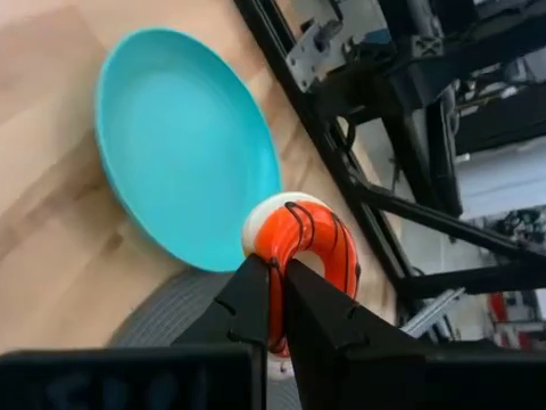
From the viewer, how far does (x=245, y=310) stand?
71 millimetres

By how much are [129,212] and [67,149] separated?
0.177ft

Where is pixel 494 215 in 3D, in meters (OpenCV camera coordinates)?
(1.848, 0.092, 3.215)

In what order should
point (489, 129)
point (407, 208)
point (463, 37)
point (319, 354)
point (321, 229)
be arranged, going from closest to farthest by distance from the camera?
point (319, 354) → point (321, 229) → point (463, 37) → point (407, 208) → point (489, 129)

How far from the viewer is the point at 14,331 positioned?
0.563 feet

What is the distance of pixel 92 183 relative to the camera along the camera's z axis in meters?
0.227

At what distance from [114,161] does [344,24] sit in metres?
0.364

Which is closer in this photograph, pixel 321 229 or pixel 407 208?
pixel 321 229

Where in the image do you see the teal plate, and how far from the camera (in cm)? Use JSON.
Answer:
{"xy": [181, 148], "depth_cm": 29.5}

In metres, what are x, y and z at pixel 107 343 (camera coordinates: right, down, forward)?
(-0.098, 0.082, 0.209)

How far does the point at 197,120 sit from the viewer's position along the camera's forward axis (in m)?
0.319

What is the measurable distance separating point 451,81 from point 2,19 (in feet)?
1.308

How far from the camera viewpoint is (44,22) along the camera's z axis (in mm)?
225

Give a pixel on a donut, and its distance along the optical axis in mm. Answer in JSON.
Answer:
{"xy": [305, 242], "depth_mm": 110}

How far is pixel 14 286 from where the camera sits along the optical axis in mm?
176

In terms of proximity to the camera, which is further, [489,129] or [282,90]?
[489,129]

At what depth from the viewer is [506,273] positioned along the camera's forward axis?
551 millimetres

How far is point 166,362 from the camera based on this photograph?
0.112 feet

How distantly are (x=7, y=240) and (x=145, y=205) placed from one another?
89mm
